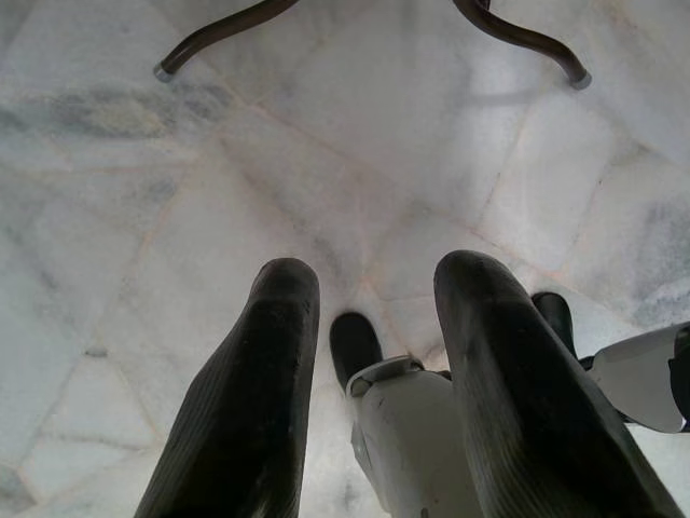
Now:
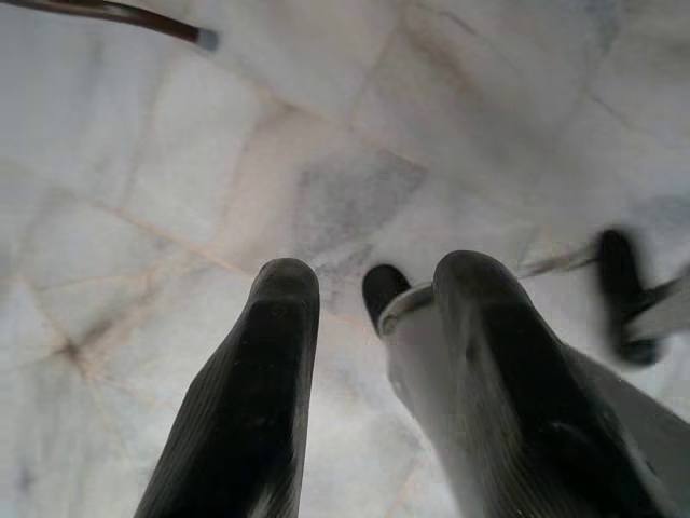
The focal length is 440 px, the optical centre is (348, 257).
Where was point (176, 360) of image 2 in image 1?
[19, 396]
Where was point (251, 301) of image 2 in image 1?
on the gripper
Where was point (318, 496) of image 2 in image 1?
out of view
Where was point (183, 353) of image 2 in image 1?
[29, 388]
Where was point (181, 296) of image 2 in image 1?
[34, 329]
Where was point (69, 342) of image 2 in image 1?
out of view
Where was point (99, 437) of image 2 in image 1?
out of view
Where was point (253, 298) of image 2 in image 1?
on the gripper
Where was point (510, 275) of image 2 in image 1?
on the gripper
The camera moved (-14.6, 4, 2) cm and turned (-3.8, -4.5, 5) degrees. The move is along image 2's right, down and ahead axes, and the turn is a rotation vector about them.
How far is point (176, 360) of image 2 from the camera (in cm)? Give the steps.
Same point in image 1: (19, 396)
Lens distortion: small
Without the rotation = (19, 396) rotated by (3.8, 4.5, -5) degrees = (87, 383)
Shift in x = 87 - 176 = -89 px
Pixels from centre = 87 - 348 = -261 px
Depth = (focal length * move right - pixels from centre * move ahead) / shift = (440 * (-14.6) - (-261) * 2) / (-89) = (-6424 - (-522)) / (-89) = -5902 / (-89) = 66.3 cm
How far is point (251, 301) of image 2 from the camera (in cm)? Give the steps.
Same point in image 1: it moves with the camera, so can't triangulate
Depth by eye ~ 8.2 cm
